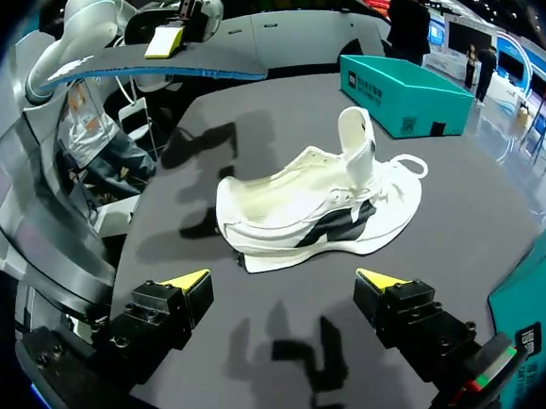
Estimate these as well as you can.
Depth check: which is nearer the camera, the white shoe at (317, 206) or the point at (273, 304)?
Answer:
the white shoe at (317, 206)
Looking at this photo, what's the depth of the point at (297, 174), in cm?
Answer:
23.7 cm
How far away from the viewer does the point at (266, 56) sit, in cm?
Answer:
192.8 cm
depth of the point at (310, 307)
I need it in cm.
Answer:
21.5 cm
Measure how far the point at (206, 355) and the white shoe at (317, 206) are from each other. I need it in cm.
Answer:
22.6 cm
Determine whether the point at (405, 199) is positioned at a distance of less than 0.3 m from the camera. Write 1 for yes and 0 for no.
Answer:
1
